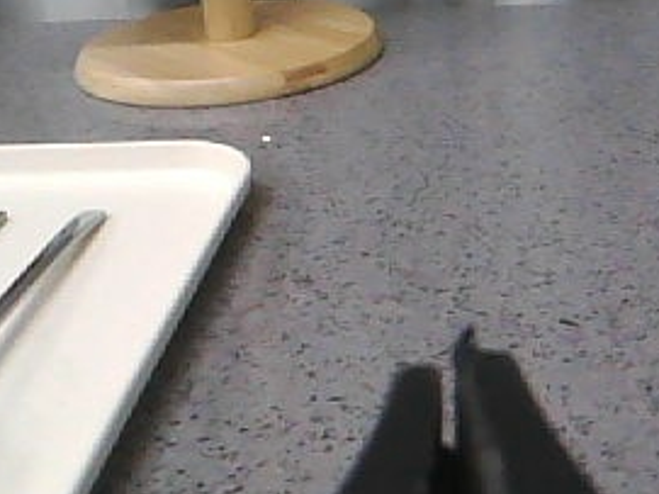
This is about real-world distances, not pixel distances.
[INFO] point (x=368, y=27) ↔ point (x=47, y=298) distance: 26 centimetres
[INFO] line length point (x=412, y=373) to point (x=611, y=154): 35 centimetres
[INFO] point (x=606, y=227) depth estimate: 39 centimetres
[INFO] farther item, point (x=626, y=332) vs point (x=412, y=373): Point (x=626, y=332)
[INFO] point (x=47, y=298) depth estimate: 38 centimetres
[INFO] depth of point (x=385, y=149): 47 centimetres
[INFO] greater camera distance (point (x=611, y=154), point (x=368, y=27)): Point (x=368, y=27)
